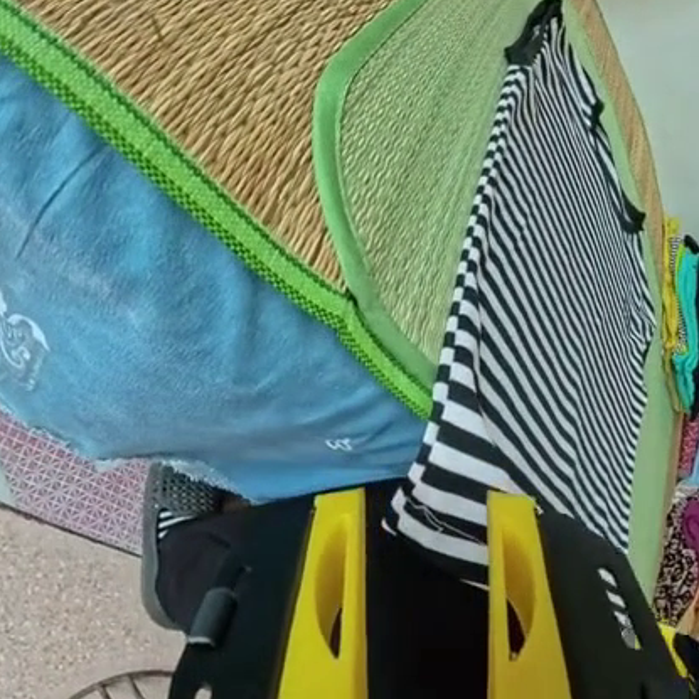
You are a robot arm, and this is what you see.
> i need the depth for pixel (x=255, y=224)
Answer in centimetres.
Roughly 20.5 cm
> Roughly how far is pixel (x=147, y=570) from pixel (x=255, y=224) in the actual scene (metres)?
Roughly 0.753 m
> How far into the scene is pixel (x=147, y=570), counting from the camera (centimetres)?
Roughly 74.1 cm
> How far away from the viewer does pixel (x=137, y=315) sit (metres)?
Roughly 0.229 m
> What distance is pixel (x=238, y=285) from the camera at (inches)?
Roughly 8.6 in
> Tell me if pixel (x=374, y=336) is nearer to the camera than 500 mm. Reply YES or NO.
YES
